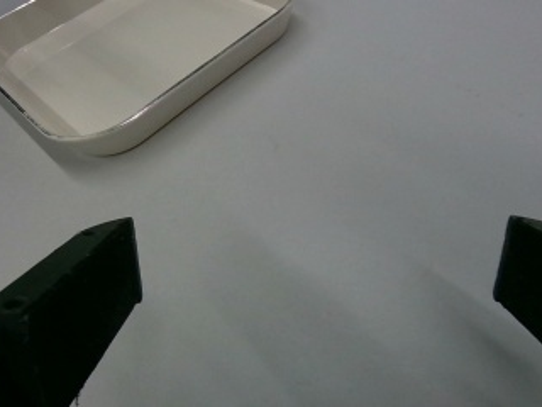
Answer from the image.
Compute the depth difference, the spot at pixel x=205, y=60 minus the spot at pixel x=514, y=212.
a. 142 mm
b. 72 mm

b

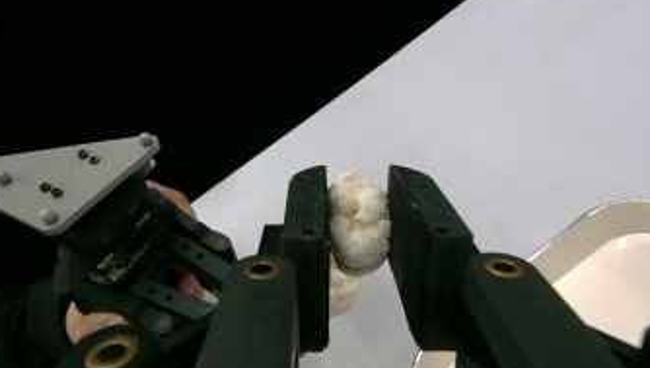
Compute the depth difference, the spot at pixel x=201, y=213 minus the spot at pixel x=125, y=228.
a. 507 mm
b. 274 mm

b

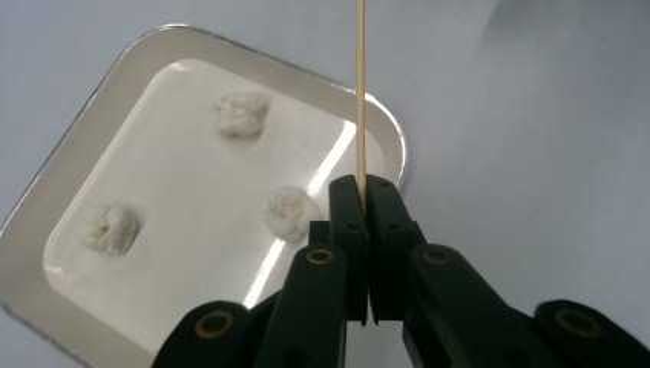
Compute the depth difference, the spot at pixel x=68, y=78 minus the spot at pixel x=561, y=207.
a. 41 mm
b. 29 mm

a

